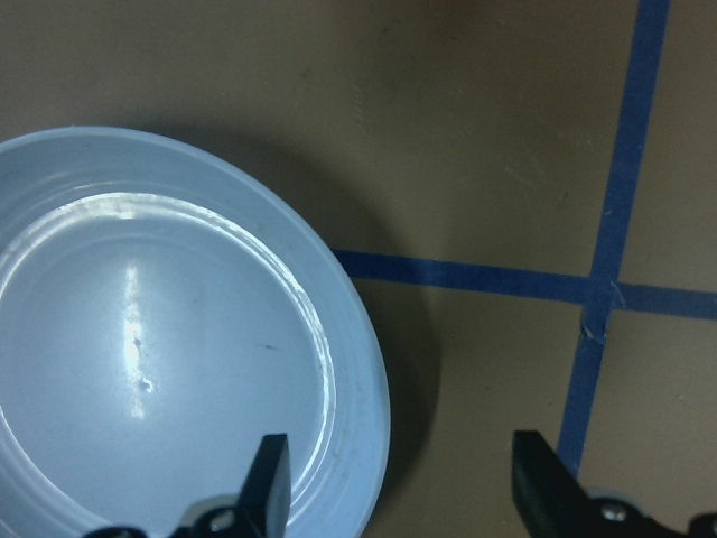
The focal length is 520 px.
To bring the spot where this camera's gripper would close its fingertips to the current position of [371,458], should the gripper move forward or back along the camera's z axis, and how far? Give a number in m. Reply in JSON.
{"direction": "forward", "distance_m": 0.026}

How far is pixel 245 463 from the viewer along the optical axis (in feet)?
0.689

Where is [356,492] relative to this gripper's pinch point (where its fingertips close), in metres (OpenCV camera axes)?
(-0.014, 0.023, 0.031)

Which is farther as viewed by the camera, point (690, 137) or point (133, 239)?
point (133, 239)

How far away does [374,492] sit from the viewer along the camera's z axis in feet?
0.600

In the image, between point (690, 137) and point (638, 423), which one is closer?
point (690, 137)

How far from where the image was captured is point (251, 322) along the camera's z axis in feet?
0.651

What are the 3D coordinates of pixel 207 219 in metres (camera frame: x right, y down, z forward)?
(-0.058, -0.017, 0.189)

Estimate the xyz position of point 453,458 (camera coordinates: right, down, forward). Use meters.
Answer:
(0.035, 0.077, 0.205)

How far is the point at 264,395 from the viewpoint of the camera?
0.204 m

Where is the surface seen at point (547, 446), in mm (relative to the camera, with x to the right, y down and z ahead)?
(49, 49, 140)

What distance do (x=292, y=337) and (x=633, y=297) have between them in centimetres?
12.6

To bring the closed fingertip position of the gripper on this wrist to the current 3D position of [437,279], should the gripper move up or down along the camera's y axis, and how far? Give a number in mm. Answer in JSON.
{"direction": "up", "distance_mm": 55}

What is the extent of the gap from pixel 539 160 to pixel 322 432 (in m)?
0.129

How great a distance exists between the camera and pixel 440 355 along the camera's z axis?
0.197 meters

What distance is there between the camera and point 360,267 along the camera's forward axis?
194 millimetres

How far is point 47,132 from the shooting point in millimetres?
170

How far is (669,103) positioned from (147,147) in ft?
0.572

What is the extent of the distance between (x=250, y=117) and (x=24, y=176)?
82mm

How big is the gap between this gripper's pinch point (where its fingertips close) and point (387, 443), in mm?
20

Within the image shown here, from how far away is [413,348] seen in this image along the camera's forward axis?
0.649 ft

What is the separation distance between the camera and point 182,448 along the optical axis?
0.212 meters

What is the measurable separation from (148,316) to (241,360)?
4.0 cm

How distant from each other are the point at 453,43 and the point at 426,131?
3.0 cm
